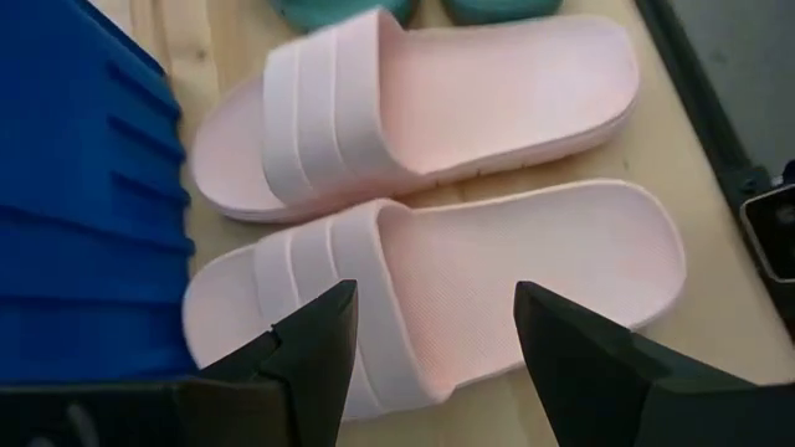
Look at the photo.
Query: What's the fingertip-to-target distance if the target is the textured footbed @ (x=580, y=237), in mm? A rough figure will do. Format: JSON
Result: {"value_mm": 126}
